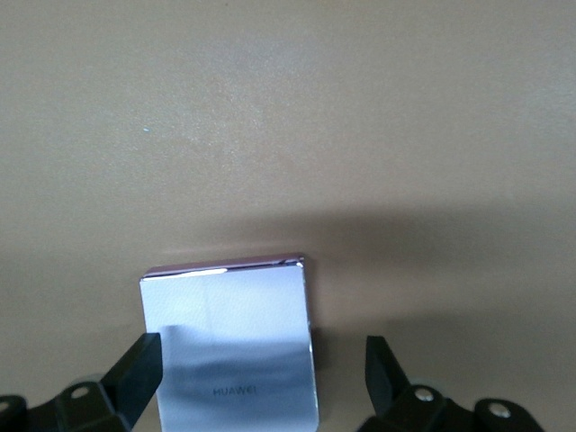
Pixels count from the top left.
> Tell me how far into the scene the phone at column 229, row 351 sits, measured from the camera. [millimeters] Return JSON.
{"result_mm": 157}
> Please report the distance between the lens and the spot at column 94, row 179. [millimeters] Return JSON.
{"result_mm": 170}
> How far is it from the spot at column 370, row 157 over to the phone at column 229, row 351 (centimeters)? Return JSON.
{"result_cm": 11}
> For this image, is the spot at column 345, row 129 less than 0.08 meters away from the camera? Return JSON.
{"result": false}
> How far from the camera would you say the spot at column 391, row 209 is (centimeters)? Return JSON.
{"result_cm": 16}
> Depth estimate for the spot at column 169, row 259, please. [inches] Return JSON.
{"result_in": 7}
